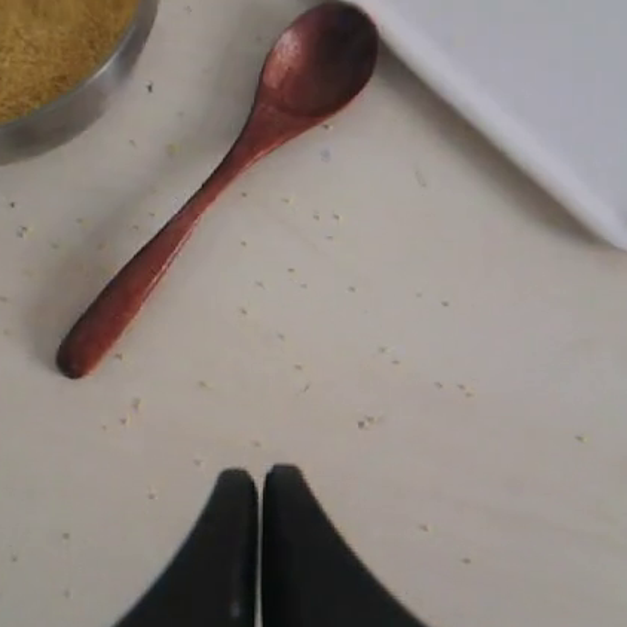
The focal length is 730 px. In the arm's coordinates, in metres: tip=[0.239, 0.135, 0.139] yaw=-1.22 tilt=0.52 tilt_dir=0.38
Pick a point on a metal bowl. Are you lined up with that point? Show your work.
Metal bowl: at (57, 122)
Spot straight below the gripper: (254, 480)
Gap right in the image ≈ -0.065 m
Gap up in the image ≈ 0.113 m
Image right, in the arm's axes = (cos(yaw), sin(yaw)) = (cos(-1.22), sin(-1.22)) = (0.344, -0.939)
Image up, in the arm's axes = (-sin(yaw), cos(yaw)) = (0.939, 0.344)
Move = gap right × image right + gap up × image up = -0.065 × (0.344, -0.939) + 0.113 × (0.939, 0.344) = (0.084, 0.100) m
Goal = tip + move = (0.239, 0.135) + (0.084, 0.100) = (0.323, 0.235) m
Distance to move = √(0.084² + 0.100²) = 0.131 m
Lined up (within 0.02 m)? 0.131 ≥ 0.02, so no
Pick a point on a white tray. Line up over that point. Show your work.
White tray: at (608, 95)
Spot straight below the gripper: (254, 480)
Gap right in the image ≈ 0.140 m
Gap up in the image ≈ 0.154 m
Image right, in the arm's axes = (cos(yaw), sin(yaw)) = (cos(-1.22), sin(-1.22)) = (0.344, -0.939)
Image up, in the arm's axes = (-sin(yaw), cos(yaw)) = (0.939, 0.344)
Move = gap right × image right + gap up × image up = 0.140 × (0.344, -0.939) + 0.154 × (0.939, 0.344) = (0.193, -0.078) m
Goal = tip + move = (0.239, 0.135) + (0.193, -0.078) = (0.432, 0.057) m
Distance to move = √(0.193² + (-0.078)²) = 0.208 m
Lined up before moving (within 0.02 m)? 0.208 ≥ 0.02, so no
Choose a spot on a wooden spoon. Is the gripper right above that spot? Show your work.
Wooden spoon: at (320, 63)
Spot straight below the gripper: (254, 480)
Gap right in the image ≈ 0.023 m
Gap up in the image ≈ 0.165 m
Image right, in the arm's axes = (cos(yaw), sin(yaw)) = (cos(-1.22), sin(-1.22)) = (0.344, -0.939)
Image up, in the arm's axes = (-sin(yaw), cos(yaw)) = (0.939, 0.344)
Move = gap right × image right + gap up × image up = 0.023 × (0.344, -0.939) + 0.165 × (0.939, 0.344) = (0.163, 0.035) m
Goal = tip + move = (0.239, 0.135) + (0.163, 0.035) = (0.402, 0.170) m
Distance to move = √(0.163² + 0.035²) = 0.167 m
Lined up (within 0.02 m)? 0.167 ≥ 0.02, so no
